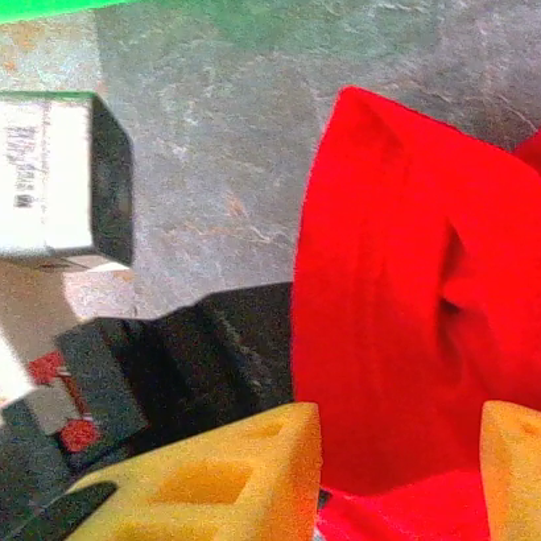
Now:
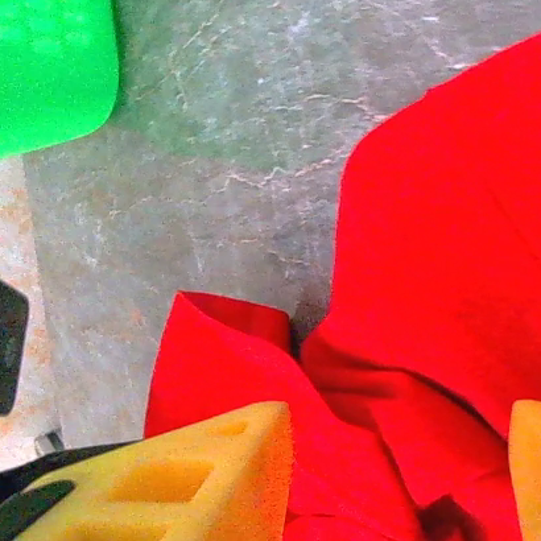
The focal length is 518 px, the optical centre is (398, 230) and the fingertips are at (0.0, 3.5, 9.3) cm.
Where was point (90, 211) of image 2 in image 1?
[180, 94]
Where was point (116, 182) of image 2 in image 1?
[215, 50]
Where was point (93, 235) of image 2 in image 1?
[182, 120]
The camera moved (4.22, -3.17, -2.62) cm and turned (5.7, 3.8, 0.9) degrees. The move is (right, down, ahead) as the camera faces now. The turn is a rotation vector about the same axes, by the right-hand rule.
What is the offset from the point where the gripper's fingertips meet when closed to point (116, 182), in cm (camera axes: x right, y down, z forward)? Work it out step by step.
Same point in image 1: (215, 50)
Lens distortion: small
With the camera's turn undone = (215, 50) rotated by (-5.7, -3.8, -0.9) degrees = (179, 105)
Parallax in y = 105 - 182 = -77 px
Pixels from centre = 105 - 230 = -125 px
Depth = (focal length * move down - pixels from centre * move ahead) / parallax = (518 * (-3.17) - (-125) * (-2.62)) / (-77) = (-1642.06 - 327.5) / (-77) = -1969.56 / (-77) = 25.6 cm
Right of the camera ~ -14.1 cm
Down from the camera ~ -2.4 cm
From the fingertips = (right, down, depth) - fingertips = (-14.1, -2.4, 25.6) - (0.0, 3.5, 9.3) = (-14.1, -5.9, 16.3) cm
Would closing now pinch that exact spot? no
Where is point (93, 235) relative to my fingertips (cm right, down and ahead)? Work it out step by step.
Same point in image 1: (182, 120)
Lens distortion: small
With the camera's turn undone = (182, 120) rotated by (-5.7, -3.8, -0.9) degrees = (143, 174)
Parallax in y = 174 - 235 = -61 px
Pixels from centre = 174 - 230 = -56 px
Depth = (focal length * move down - pixels from centre * move ahead) / parallax = (518 * (-3.17) - (-56) * (-2.62)) / (-61) = (-1642.06 - 146.72) / (-61) = -1788.78 / (-61) = 29.3 cm
Right of the camera ~ -17.5 cm
Down from the camera ~ 0.3 cm
From the fingertips = (right, down, depth) - fingertips = (-17.5, 0.3, 29.3) - (0.0, 3.5, 9.3) = (-17.5, -3.2, 20.0) cm
Would closing now pinch that exact spot? no
